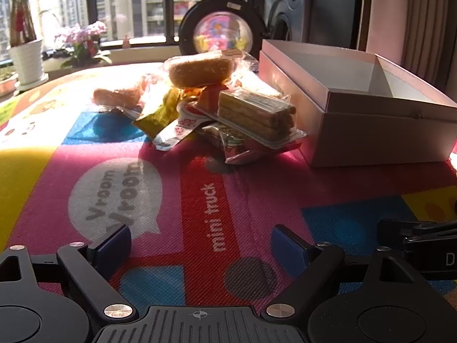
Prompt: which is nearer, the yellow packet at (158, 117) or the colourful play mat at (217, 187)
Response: colourful play mat

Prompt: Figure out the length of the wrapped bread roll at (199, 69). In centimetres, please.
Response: 6.6

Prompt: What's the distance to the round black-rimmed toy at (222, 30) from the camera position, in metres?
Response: 1.436

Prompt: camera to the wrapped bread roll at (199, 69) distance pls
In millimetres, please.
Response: 266

